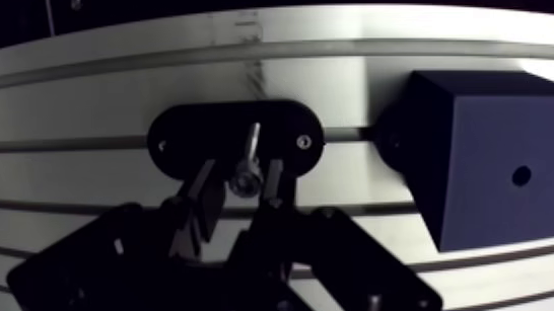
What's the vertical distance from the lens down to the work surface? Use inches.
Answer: approximately 8.5 inches
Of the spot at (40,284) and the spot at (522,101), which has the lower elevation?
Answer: the spot at (522,101)
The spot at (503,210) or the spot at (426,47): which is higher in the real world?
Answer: the spot at (503,210)
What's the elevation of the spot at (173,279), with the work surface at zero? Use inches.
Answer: approximately 5.5 inches
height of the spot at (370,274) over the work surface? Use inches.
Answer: approximately 5.1 inches
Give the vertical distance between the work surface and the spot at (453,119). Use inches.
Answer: approximately 2.7 inches
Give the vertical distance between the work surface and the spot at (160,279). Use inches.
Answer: approximately 5.5 inches
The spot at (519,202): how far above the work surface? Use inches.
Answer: approximately 2.8 inches
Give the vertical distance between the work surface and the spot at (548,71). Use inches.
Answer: approximately 0.0 inches
